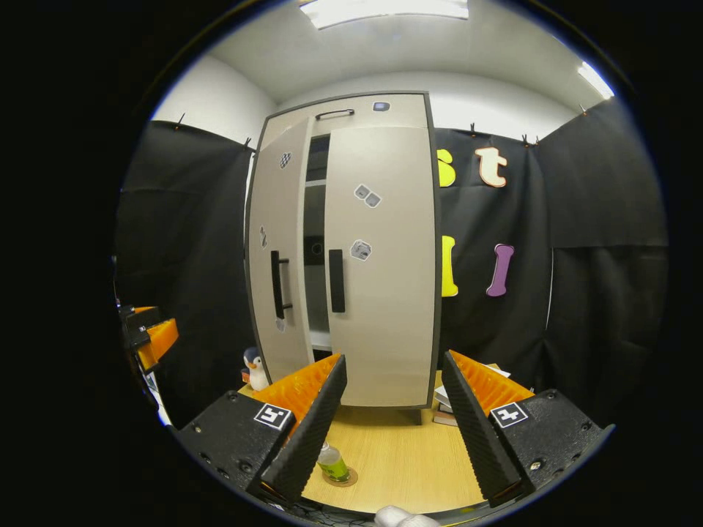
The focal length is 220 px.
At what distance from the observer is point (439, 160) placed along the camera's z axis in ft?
3.10

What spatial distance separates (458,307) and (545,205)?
0.81 m

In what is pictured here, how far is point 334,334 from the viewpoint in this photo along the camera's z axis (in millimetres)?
484

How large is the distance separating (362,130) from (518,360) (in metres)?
1.37

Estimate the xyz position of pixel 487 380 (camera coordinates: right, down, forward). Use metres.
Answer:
(0.071, 0.072, 0.086)

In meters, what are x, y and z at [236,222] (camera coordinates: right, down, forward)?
(-0.693, -0.284, 1.154)

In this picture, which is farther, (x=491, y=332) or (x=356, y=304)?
(x=491, y=332)

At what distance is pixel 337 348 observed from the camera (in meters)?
0.48

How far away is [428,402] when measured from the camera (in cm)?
44.8

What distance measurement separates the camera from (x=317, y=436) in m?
0.07

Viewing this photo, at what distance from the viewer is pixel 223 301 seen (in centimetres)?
106.3

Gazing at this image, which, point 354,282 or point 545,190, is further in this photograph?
point 545,190

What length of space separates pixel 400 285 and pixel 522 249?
2.739ft

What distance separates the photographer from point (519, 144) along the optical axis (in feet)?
2.61

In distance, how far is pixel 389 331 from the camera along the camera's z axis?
1.515 feet

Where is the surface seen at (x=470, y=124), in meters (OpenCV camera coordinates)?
(0.615, -0.945, 0.861)

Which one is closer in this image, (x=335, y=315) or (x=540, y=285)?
(x=335, y=315)

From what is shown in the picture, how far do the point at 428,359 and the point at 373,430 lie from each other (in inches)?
13.30

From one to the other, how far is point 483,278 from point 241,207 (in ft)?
4.61

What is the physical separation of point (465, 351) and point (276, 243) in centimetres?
101.7

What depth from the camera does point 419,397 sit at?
0.45m
